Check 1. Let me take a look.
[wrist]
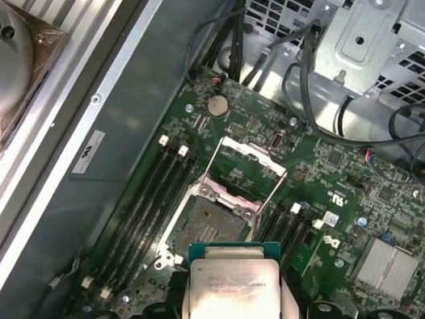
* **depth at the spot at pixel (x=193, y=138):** 12.3 in
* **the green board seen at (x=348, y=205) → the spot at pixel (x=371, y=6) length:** 6.7 in
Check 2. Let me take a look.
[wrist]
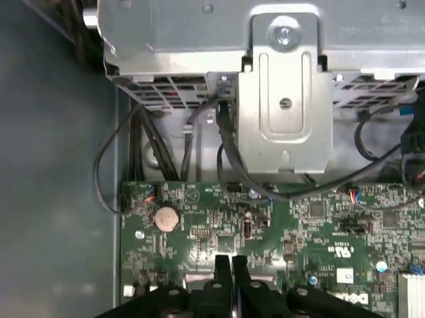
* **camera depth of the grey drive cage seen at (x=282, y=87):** 5.3 in
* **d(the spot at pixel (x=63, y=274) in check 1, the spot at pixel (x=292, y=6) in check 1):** 11.7 in
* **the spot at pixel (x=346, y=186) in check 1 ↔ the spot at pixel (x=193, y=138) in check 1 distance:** 6.0 in
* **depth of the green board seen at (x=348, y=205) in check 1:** 11.8 in
